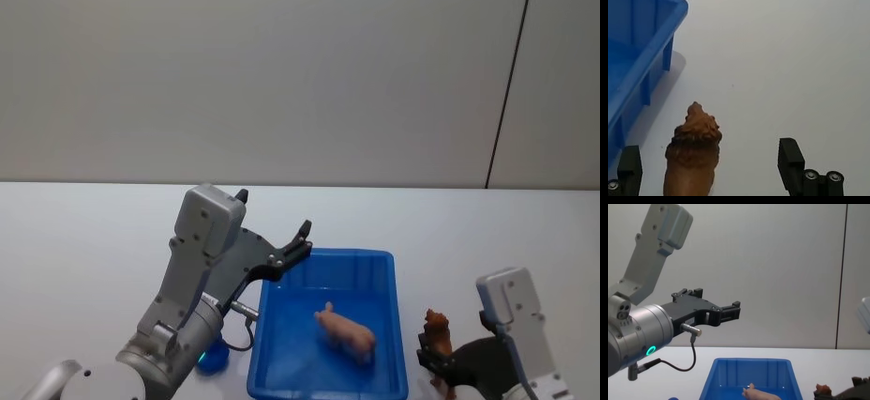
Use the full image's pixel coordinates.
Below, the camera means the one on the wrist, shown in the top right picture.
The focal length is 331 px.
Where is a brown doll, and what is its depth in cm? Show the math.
Location: (691, 168)
Endpoints: (667, 164), (714, 170)
Apparent span = √((714 - 667)² + (170 - 164)²) = 47 px
Actual span ≈ 2.9 cm
Distance from the camera = focal length × actual span / apparent span = 331 × 2.9 / 47 = 20.4 cm
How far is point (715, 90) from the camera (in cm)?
31.8
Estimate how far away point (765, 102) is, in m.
0.317
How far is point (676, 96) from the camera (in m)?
0.306
